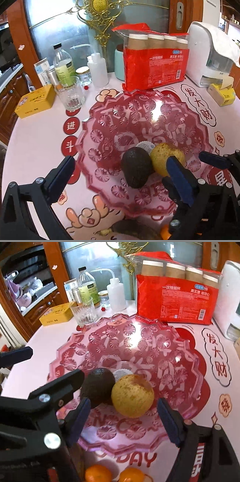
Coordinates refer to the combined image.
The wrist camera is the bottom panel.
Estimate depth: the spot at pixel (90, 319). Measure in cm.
Maybe 36.0cm.

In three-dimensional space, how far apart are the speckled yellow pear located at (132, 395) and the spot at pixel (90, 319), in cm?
approx 31.2cm

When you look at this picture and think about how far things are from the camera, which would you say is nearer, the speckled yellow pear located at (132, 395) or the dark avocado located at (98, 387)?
It looks like the speckled yellow pear is nearer.

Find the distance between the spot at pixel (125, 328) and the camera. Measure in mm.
About 263mm from the camera.

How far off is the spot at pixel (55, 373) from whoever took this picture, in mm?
It's 191mm away.

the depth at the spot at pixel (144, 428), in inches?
Roughly 5.5in.

